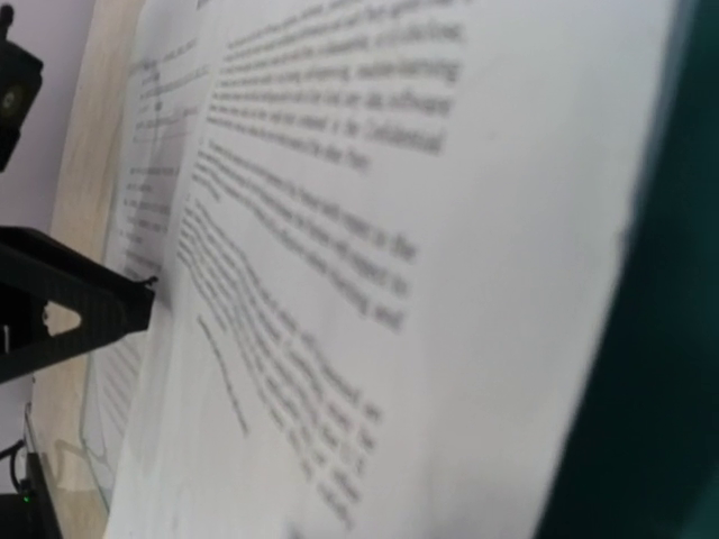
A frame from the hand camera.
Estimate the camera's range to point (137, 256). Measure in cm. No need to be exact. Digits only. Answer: 28
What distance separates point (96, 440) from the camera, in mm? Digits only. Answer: 325
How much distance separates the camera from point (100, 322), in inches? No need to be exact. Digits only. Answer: 8
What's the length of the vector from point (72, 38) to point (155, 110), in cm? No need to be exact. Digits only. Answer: 45
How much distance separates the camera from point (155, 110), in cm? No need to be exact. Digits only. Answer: 29
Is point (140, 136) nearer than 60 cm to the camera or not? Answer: Yes.
